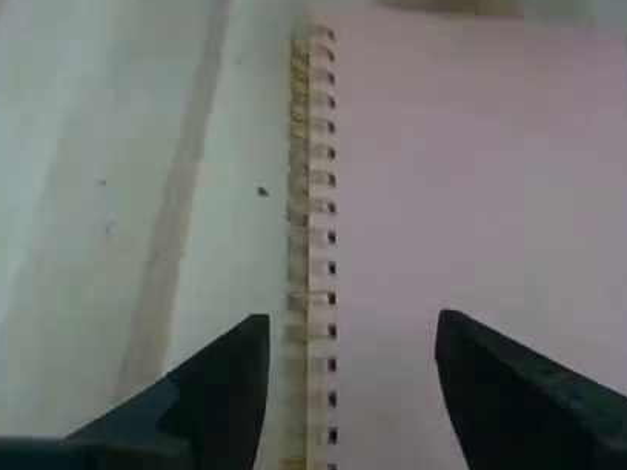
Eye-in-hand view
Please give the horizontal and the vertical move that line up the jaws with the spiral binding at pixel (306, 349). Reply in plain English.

That's 1.1 cm left and 2.0 cm down.

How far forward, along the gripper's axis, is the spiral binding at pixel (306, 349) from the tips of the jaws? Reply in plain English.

2.4 cm.

